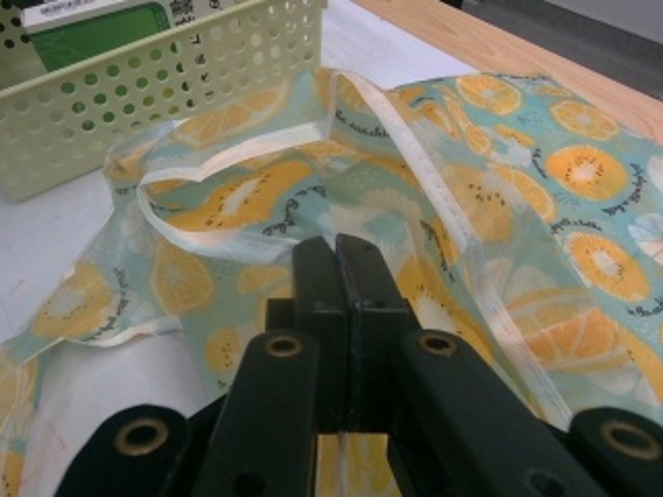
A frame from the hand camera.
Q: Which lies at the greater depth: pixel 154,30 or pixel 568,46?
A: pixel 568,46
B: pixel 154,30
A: A: pixel 568,46
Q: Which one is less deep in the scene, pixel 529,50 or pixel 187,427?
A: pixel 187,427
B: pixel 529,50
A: A: pixel 187,427
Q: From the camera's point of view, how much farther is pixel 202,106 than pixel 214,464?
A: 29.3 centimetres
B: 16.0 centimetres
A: A: 29.3 centimetres
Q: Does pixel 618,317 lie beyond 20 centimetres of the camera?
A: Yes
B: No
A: A: Yes
